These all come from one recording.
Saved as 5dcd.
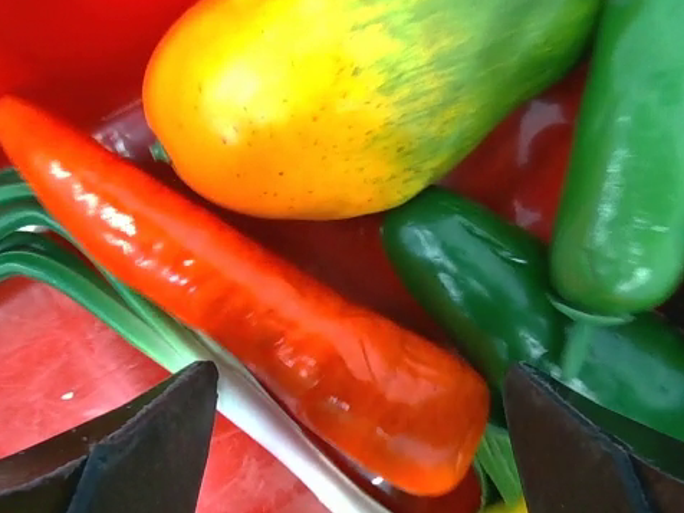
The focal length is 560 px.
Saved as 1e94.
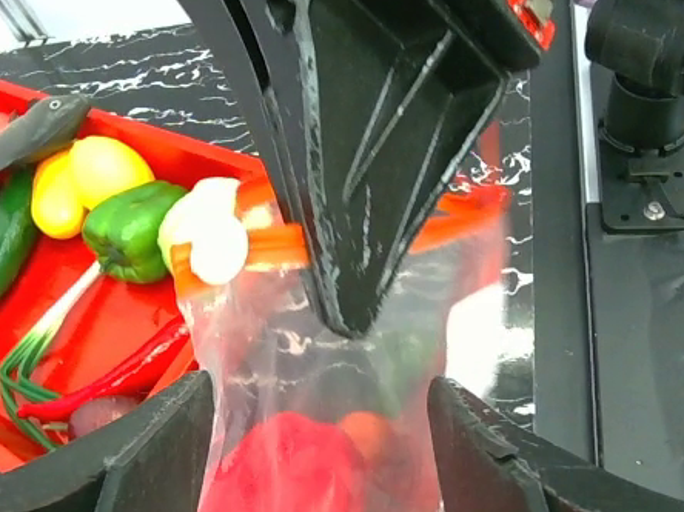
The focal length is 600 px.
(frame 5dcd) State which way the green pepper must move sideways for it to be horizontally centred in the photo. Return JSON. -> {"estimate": "left"}
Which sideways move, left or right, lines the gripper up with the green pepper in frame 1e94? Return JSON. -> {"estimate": "left"}
